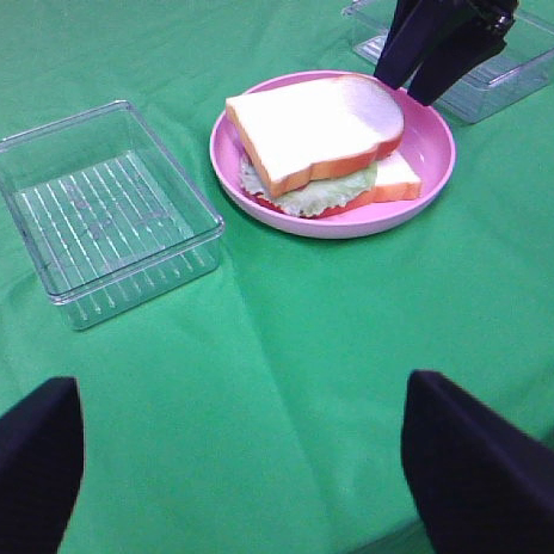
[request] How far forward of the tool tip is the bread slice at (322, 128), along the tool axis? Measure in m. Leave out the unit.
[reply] 0.399
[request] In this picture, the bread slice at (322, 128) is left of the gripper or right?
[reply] right
